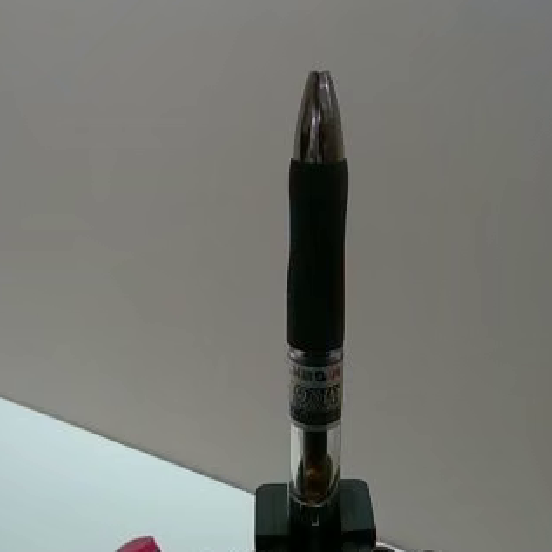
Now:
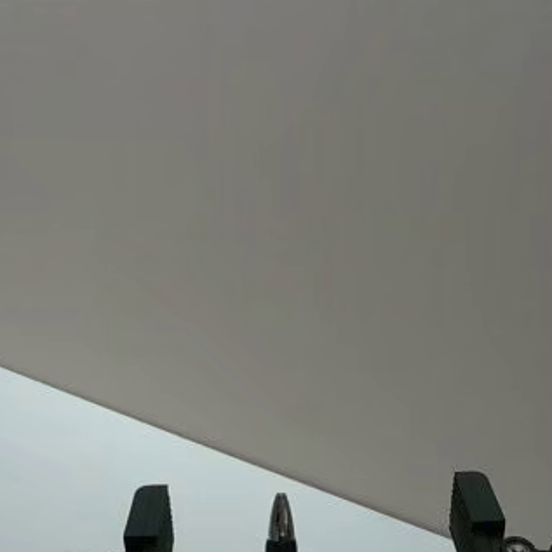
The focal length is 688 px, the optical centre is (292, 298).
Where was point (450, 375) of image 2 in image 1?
[439, 403]
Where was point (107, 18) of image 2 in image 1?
[109, 64]
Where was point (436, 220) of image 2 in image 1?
[423, 254]
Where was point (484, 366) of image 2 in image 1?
[472, 394]
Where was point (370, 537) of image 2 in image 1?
out of view
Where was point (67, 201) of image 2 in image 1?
[70, 237]
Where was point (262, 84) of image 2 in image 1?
[256, 126]
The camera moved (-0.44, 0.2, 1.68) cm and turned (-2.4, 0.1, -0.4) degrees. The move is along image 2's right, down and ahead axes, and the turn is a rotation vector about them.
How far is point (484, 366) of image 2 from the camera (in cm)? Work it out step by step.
In image 1: (472, 394)
Lens distortion: small
With the camera's turn undone = (472, 394) rotated by (2.4, -0.1, 0.4) degrees = (469, 366)
Disparity in x = 469 - 484 = -15 px
Pixels from centre = 469 - 292 = 177 px
Depth = (focal length * move right - pixels from centre * move ahead) / disparity = (688 * (-0.44) - 177 * 1.68) / (-15) = (-302.72 - 297.36) / (-15) = -600.08 / (-15) = 40.0 cm
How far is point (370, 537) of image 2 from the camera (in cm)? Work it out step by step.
In image 1: out of view, so can't triangulate
Depth by eye ≈ 42.4 cm
